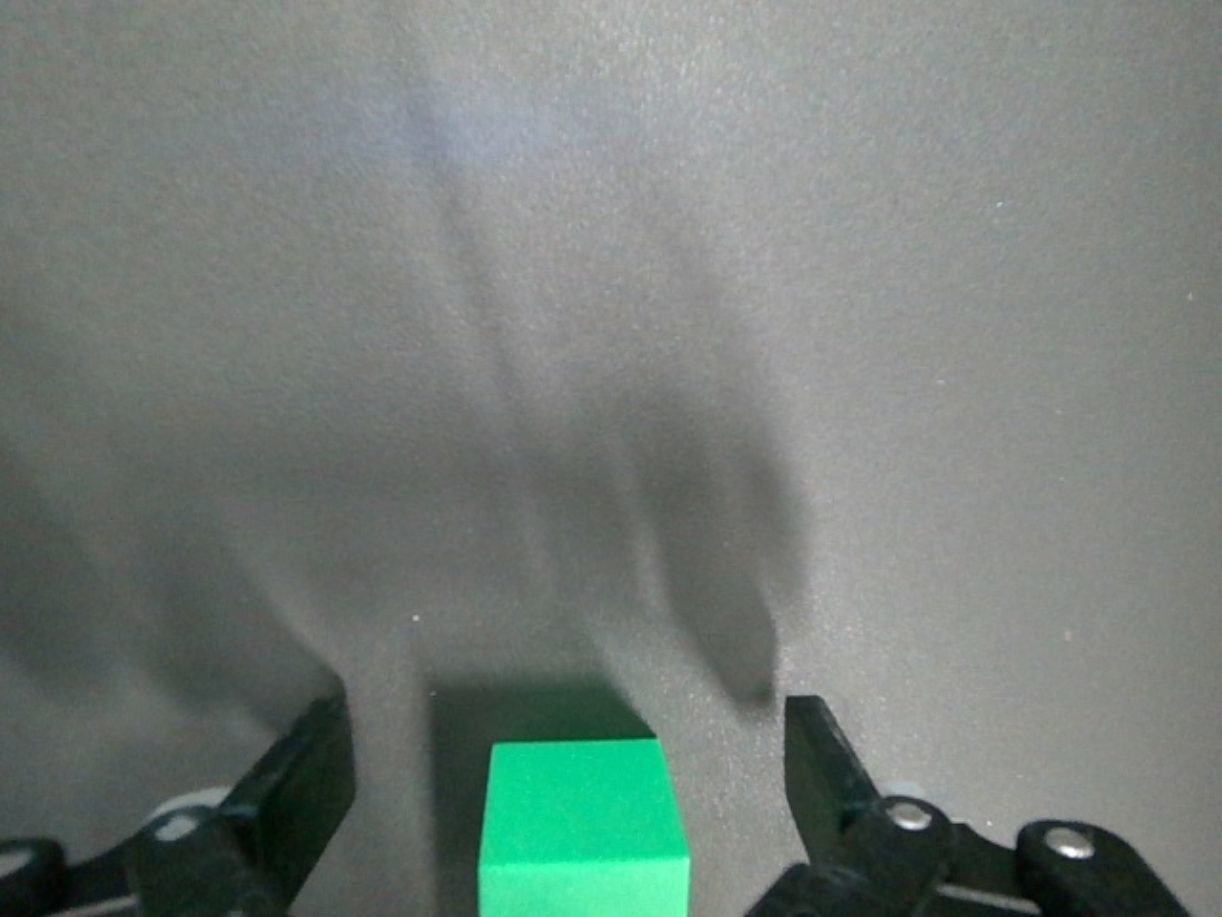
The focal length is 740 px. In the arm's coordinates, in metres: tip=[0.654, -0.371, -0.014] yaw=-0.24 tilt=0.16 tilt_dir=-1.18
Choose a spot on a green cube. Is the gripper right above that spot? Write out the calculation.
Green cube: at (583, 830)
Going straight down, the gripper lands at: (570, 746)
Offset right in the image ≈ 0.001 m
Offset up in the image ≈ 0.010 m (as if seen from straight overhead; perspective puts the point's pixel below the landing spot)
Image right, in the arm's axes = (cos(yaw), sin(yaw)) = (cos(-0.24), sin(-0.24)) = (0.971, -0.238)
Image up, in the arm's axes = (-sin(yaw), cos(yaw)) = (0.238, 0.971)
Move = offset right × image right + offset up × image up = 0.001 × (0.971, -0.238) + 0.010 × (0.238, 0.971) = (0.003, 0.009) m
Goal = tip + move = (0.654, -0.371) + (0.003, 0.009) = (0.657, -0.362) m
Length of the move = √(0.003² + 0.009²) = 0.009 m
Lined up (within 0.02 m)? 0.009 < 0.02, so yes
